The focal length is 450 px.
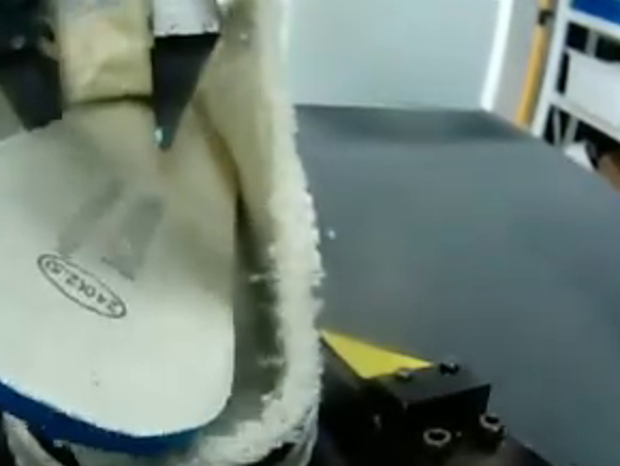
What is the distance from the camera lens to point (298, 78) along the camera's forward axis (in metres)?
0.374

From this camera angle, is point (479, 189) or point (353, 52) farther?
point (353, 52)

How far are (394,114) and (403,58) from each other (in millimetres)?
58

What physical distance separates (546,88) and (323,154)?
2262mm

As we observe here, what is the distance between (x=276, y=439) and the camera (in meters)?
0.078

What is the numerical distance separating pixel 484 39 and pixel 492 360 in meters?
0.428

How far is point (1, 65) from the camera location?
101 mm

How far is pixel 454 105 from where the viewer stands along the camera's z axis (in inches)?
19.66

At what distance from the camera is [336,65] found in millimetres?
386

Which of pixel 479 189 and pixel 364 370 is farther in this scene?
pixel 479 189

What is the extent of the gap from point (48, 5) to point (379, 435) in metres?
0.143

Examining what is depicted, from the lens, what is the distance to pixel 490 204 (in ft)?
0.944

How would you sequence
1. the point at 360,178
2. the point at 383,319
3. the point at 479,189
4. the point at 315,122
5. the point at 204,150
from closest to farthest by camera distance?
the point at 204,150
the point at 383,319
the point at 360,178
the point at 479,189
the point at 315,122

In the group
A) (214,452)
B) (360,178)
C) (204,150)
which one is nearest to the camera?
(214,452)

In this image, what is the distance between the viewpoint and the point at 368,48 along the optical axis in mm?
394

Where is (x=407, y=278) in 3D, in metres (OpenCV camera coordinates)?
(0.043, 0.020, 0.196)

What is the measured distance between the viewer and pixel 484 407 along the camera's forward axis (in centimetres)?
8.4

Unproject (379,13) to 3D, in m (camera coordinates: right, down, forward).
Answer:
(0.074, -0.193, 0.380)

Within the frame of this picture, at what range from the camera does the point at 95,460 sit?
6.3cm

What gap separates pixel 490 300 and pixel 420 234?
55mm

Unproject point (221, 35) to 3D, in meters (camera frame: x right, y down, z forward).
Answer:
(-0.024, -0.058, 0.122)

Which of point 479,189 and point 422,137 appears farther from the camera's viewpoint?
point 422,137

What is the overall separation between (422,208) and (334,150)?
0.082 m
